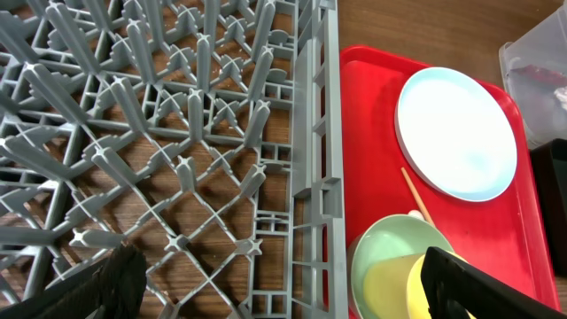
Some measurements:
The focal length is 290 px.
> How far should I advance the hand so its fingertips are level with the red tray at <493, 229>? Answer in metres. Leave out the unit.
0.213
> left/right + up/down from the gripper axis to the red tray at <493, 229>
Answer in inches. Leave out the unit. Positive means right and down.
10.4, 6.5
